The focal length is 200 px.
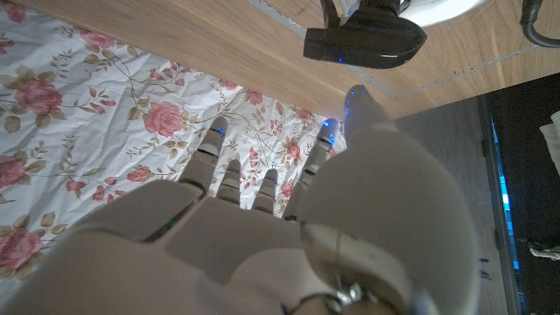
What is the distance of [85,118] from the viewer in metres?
0.38

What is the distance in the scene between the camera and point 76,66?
1.258 feet

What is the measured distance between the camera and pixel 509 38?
0.43 m

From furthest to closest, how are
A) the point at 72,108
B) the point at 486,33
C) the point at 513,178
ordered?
the point at 513,178 > the point at 486,33 > the point at 72,108

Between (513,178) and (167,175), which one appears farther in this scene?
(513,178)

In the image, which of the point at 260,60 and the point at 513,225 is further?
the point at 513,225

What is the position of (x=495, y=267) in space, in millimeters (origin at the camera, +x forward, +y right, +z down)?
(1469, 1591, 714)

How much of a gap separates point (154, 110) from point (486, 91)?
0.99 metres

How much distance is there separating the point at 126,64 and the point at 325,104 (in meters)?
0.58

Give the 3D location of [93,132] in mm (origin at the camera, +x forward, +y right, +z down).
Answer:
(386, -375, -58)

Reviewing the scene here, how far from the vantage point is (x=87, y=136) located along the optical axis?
0.38 metres

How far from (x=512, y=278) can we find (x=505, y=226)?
347mm

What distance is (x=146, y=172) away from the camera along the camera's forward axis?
1.413 feet

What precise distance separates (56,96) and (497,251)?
2.40 meters

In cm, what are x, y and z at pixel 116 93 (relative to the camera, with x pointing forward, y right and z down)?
(41.6, -35.4, -14.0)

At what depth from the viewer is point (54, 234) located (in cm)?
33.9

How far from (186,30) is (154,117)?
7.52 inches

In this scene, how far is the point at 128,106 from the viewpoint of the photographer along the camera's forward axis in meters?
0.42

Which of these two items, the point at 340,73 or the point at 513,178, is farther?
the point at 513,178

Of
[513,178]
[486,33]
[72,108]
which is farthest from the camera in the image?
[513,178]

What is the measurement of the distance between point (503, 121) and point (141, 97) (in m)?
2.13

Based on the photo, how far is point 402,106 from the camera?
0.75 metres

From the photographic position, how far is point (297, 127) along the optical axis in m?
0.71
